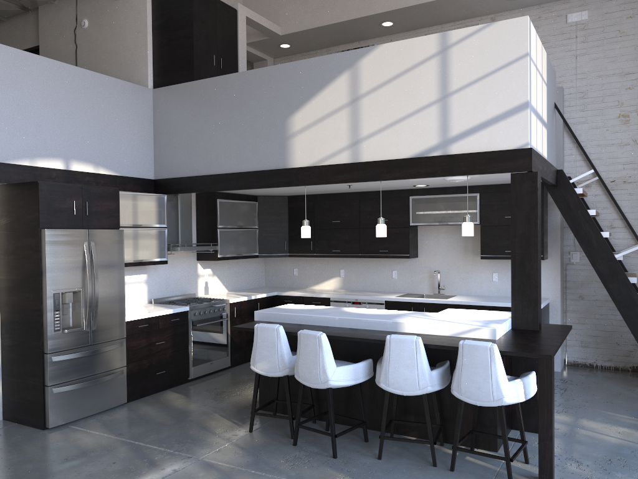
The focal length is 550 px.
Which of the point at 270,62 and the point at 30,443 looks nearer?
the point at 30,443

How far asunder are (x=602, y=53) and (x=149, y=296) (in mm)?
6264

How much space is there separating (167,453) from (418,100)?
3709mm

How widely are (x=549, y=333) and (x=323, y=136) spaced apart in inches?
111

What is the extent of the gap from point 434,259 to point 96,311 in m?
4.31

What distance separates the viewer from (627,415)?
16.7 ft

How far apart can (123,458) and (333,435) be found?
162 centimetres

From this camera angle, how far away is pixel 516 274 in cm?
469

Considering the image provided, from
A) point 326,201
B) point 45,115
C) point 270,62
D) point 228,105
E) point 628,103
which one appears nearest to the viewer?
point 45,115

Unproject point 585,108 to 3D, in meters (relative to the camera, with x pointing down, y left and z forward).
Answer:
(-1.73, -3.30, 6.86)

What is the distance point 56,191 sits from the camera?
16.2 feet

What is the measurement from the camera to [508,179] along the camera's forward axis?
6197mm

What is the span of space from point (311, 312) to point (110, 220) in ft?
7.17

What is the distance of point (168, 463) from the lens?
13.5 feet

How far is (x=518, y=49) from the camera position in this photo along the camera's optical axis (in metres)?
4.65

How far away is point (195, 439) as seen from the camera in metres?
4.60

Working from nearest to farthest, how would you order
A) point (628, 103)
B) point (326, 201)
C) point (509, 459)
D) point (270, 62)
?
point (509, 459) < point (628, 103) < point (326, 201) < point (270, 62)

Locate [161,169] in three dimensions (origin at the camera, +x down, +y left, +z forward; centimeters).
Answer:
(-95, 191, 671)

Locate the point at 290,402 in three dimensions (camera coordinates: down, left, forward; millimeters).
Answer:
(1286, 241, 4603)

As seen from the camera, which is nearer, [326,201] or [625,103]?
[625,103]

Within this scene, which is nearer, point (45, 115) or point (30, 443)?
point (30, 443)

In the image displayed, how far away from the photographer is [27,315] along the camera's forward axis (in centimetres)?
493

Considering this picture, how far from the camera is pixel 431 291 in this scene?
748 centimetres
